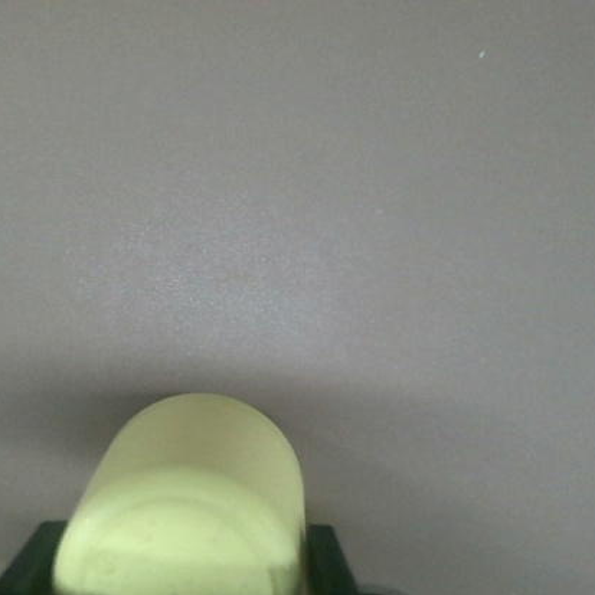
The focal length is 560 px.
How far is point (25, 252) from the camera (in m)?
0.205
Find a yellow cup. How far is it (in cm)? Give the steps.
Position in the image: (177, 575)
Opposite edges: (61, 543), (301, 543)
Span in the image = 301 - 61 = 240 px
True span: about 5.5 cm
Depth = focal length * true span / span in the image = 560 * 5.5 / 240 = 12.8 cm
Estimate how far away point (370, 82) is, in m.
0.203
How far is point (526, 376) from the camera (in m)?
0.202
